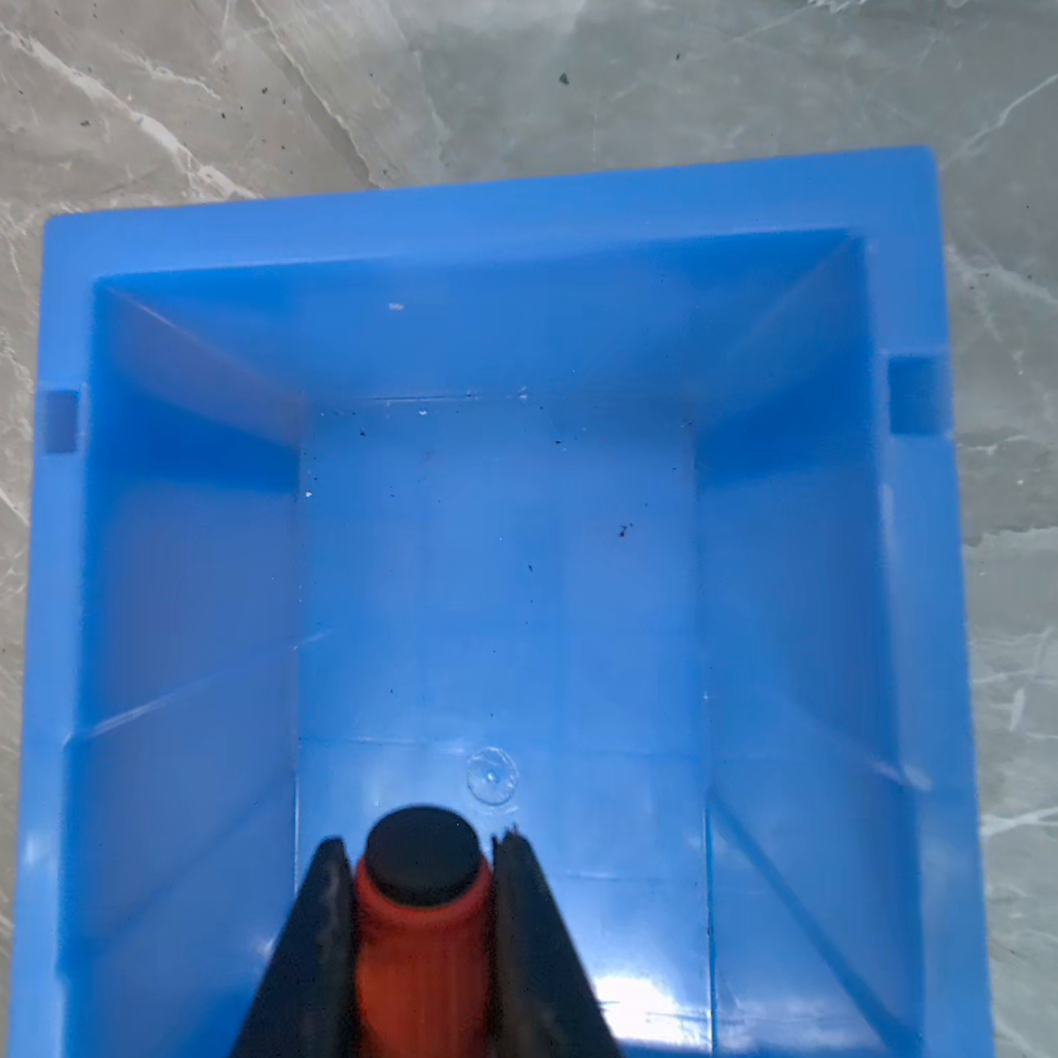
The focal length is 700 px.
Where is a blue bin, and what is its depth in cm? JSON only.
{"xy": [500, 522], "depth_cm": 21.9}
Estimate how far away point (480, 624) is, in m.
0.217
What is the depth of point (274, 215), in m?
0.122
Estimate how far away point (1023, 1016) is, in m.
0.190
